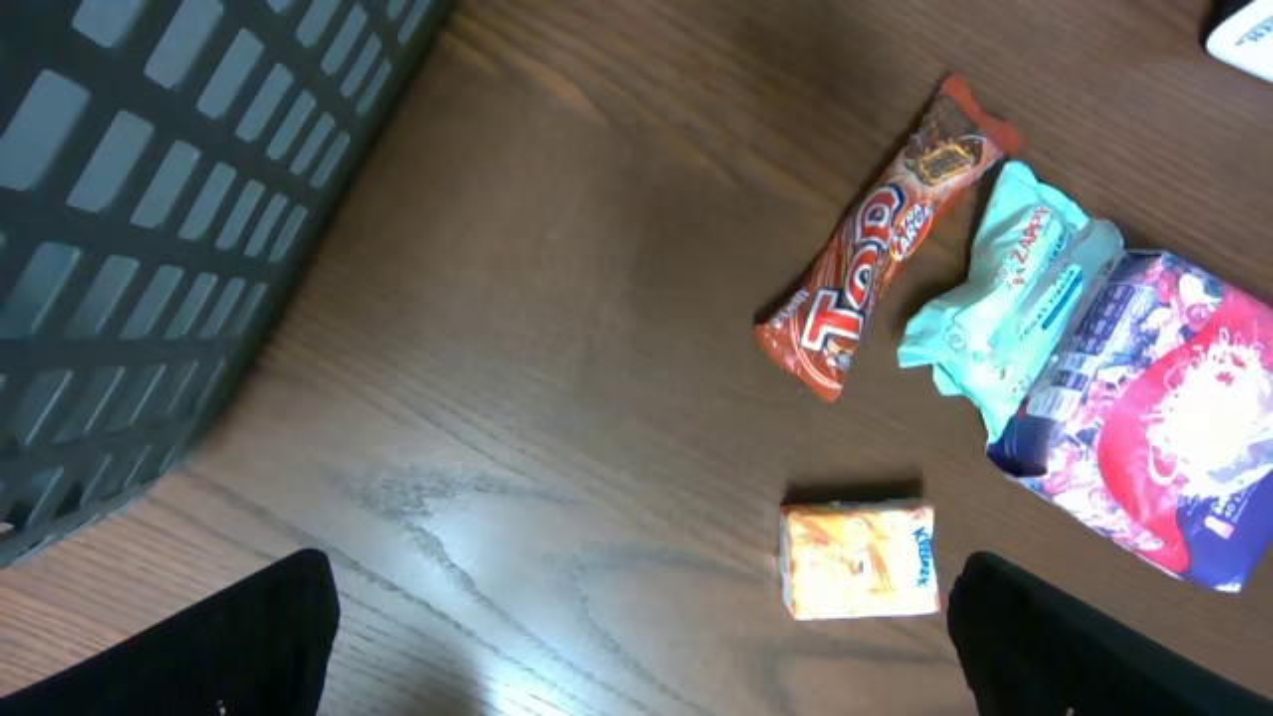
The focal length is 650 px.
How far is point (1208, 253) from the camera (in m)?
0.354
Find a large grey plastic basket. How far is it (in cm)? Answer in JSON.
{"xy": [191, 108], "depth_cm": 17.6}
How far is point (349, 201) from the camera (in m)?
0.322
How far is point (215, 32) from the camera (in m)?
0.170
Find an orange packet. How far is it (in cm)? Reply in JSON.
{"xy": [961, 140], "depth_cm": 32.2}
